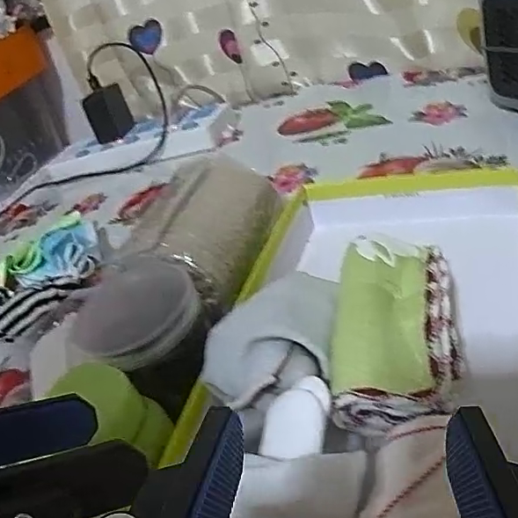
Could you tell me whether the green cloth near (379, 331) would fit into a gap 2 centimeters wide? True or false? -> false
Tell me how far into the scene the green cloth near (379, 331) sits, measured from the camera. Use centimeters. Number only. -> 23.1
